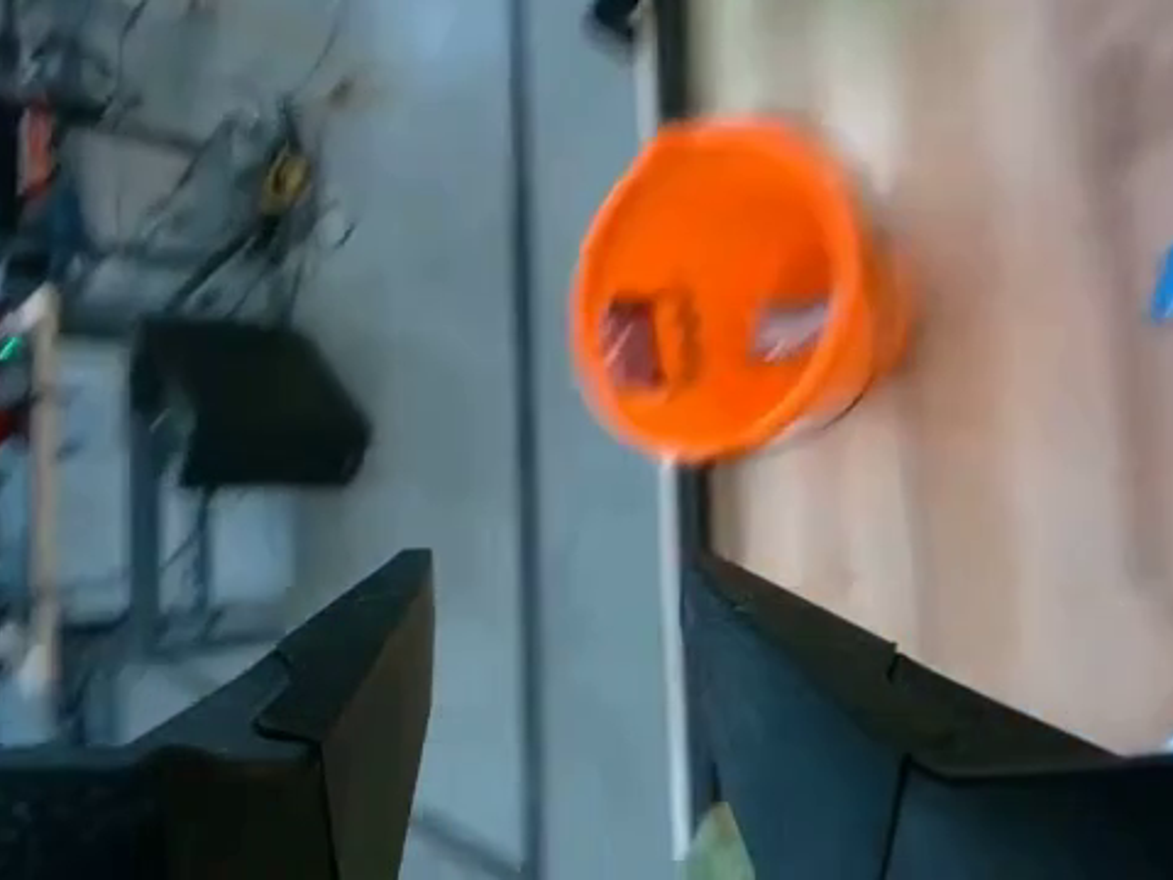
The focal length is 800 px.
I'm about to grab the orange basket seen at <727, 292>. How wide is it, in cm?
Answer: 16.9 cm
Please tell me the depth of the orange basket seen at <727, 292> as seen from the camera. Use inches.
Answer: 19.5 in
